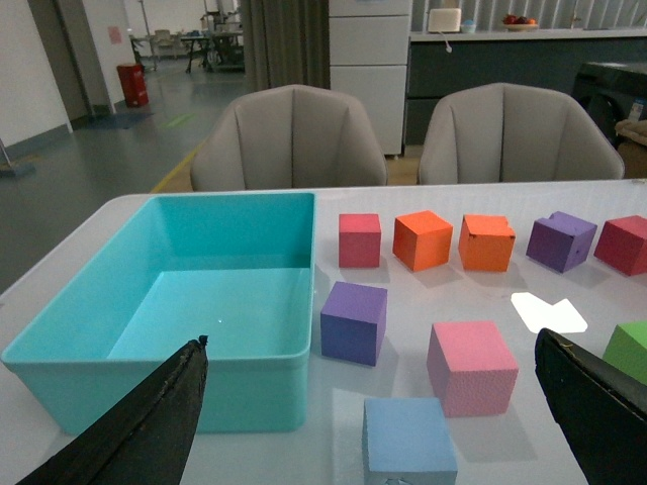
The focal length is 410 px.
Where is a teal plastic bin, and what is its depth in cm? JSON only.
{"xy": [218, 267], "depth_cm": 60.1}
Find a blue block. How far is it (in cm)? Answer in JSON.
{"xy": [407, 447], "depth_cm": 28.1}
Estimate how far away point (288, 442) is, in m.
0.357
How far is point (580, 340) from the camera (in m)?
0.456
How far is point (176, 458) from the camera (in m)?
0.083
